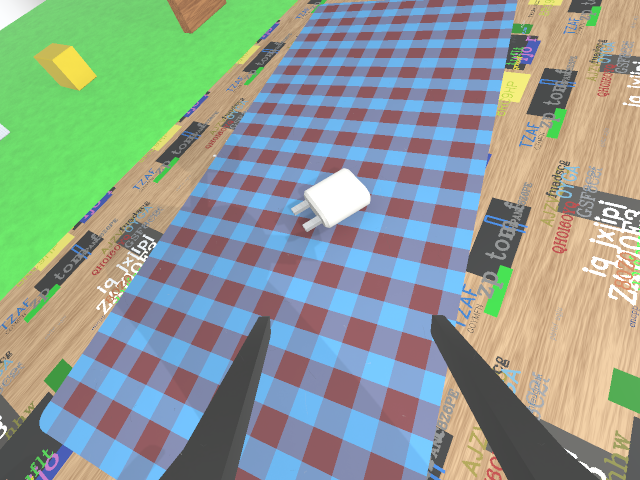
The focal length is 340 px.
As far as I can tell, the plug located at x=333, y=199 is 0.28 m from the camera.
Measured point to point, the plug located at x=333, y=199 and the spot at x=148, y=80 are 2.27 m apart.
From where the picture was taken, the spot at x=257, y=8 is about 2.27 m away.
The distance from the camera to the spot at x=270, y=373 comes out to 0.24 m.
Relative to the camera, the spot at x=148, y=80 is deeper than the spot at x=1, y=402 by 1.78 m.
